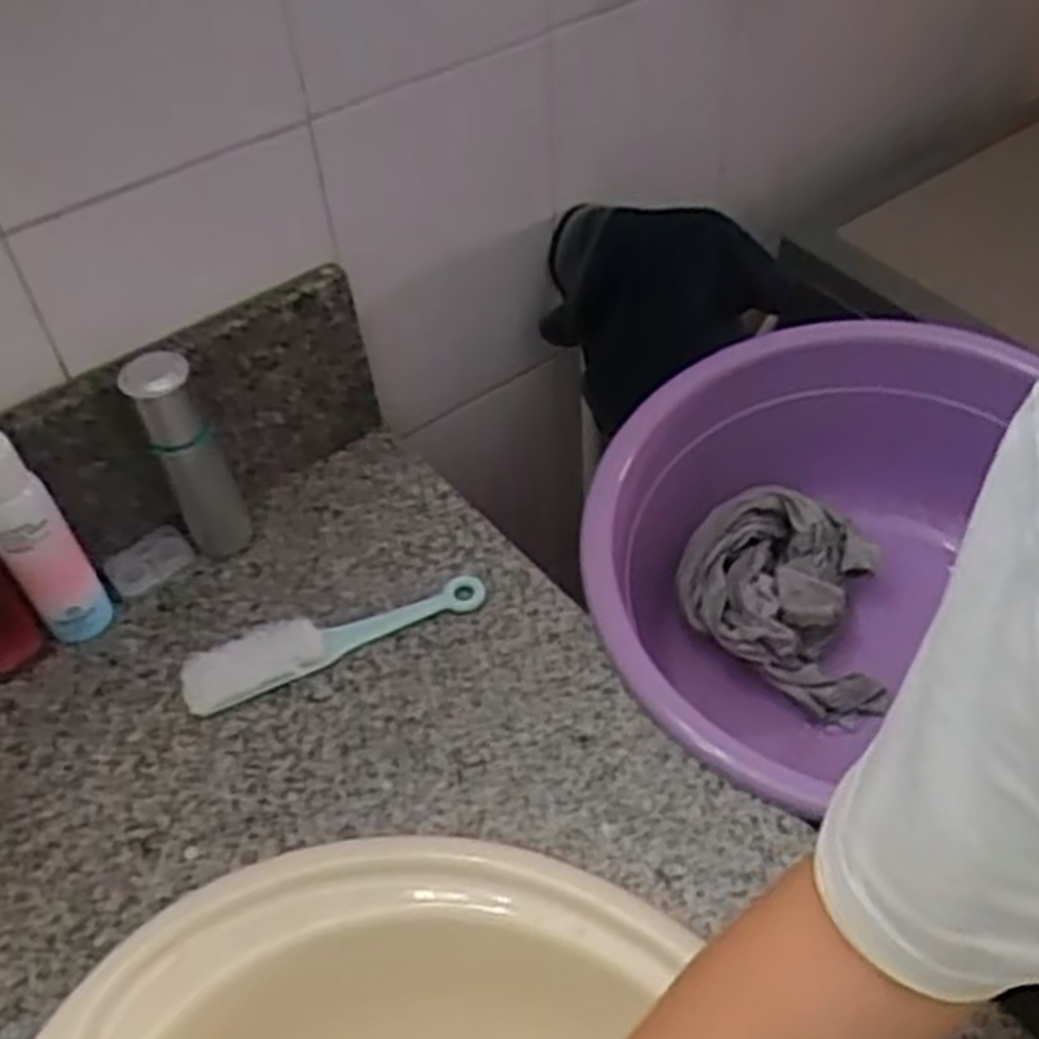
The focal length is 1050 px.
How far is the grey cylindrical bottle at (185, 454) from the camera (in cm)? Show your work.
Opposite edges: (142, 353), (239, 552)
Physical size across the view ~ 15.2 cm
Apparent size = sqrt((239 - 142)**2 + (552 - 353)**2) = 221 px
Distance from the camera = focal length * physical size / apparent size = 1050 * 15.2 / 221 = 72.2 cm
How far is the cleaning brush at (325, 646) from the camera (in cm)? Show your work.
Opposite edges: (181, 692), (477, 577)
Physical size across the view ~ 21.6 cm
Apparent size = sqrt((477 - 181)**2 + (692 - 577)**2) = 318 px
Distance from the camera = focal length * physical size / apparent size = 1050 * 21.6 / 318 = 71.3 cm
